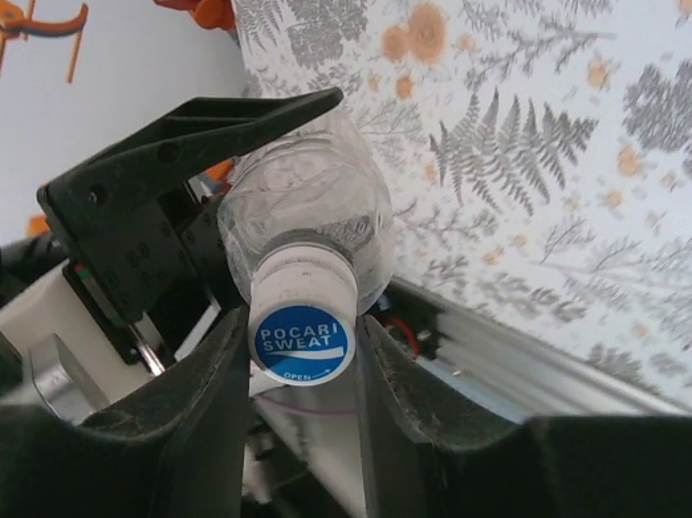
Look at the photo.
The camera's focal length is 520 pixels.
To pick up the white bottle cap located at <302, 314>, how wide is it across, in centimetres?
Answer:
around 2.7 centimetres
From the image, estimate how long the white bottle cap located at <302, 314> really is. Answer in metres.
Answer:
around 0.039 metres
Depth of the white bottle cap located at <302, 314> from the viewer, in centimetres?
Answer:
around 13.1 centimetres
